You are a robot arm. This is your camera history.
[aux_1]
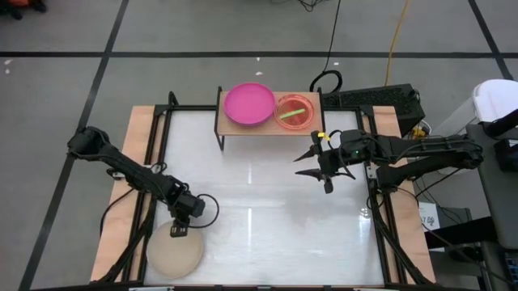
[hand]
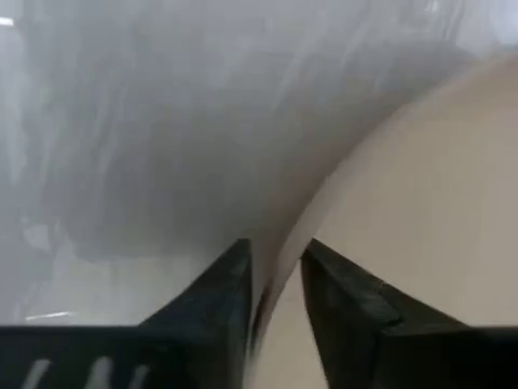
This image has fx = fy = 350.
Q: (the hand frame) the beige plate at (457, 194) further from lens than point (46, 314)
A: yes
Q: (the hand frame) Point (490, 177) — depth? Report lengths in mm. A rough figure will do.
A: 143 millimeters
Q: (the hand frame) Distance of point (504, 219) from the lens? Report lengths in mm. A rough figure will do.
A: 153 millimeters
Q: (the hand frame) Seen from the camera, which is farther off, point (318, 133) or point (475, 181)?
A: point (475, 181)
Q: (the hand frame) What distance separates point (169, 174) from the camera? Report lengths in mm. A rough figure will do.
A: 96 millimeters
